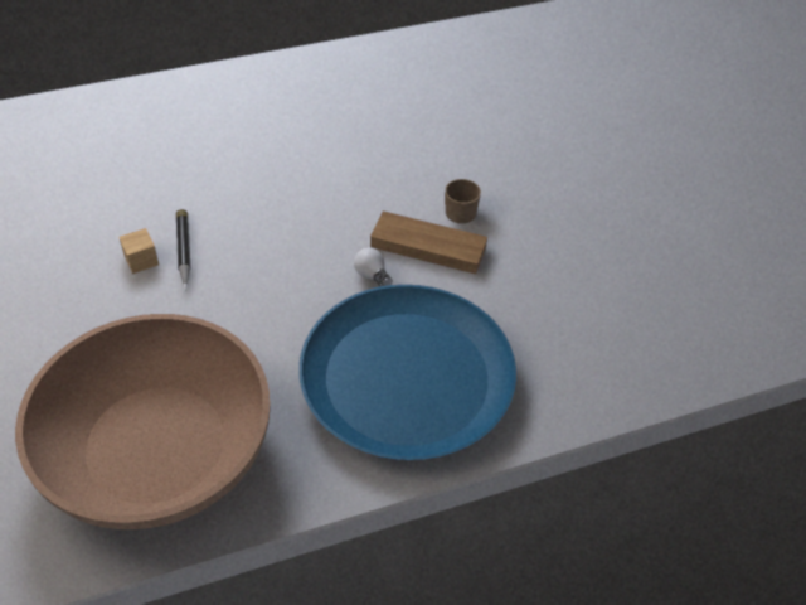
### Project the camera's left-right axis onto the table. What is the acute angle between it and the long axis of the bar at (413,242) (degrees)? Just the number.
18

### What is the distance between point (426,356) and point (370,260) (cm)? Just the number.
9.5

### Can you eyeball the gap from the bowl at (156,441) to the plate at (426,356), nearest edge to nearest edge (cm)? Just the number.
3.3

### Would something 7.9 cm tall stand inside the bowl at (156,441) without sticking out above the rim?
no

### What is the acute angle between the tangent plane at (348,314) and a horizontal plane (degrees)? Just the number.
37

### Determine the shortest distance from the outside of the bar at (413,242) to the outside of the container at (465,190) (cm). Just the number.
1.8

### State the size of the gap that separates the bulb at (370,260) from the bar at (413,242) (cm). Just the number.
1.6

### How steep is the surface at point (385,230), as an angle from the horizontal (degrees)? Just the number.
0

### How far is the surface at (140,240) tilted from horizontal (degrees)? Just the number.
0

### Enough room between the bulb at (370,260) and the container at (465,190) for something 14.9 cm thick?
no

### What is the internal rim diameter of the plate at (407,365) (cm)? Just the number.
15.6

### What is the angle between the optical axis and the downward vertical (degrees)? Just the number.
41

